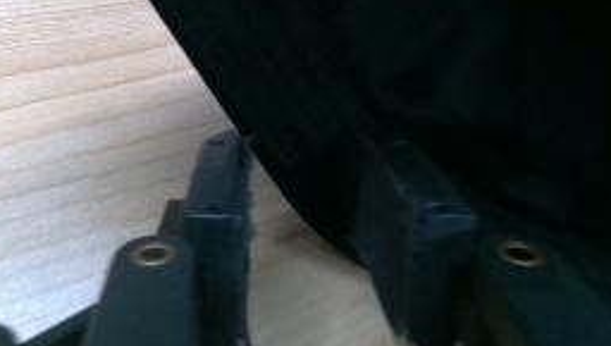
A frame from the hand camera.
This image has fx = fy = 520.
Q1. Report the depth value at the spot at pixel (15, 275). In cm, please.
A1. 11.3 cm

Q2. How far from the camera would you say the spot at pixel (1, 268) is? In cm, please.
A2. 11.2 cm

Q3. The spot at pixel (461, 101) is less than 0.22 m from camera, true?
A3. Yes

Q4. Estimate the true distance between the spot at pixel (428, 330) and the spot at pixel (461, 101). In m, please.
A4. 0.109 m

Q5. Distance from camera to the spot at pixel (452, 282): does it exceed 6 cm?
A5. Yes

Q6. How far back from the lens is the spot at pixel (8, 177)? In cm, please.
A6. 12.2 cm

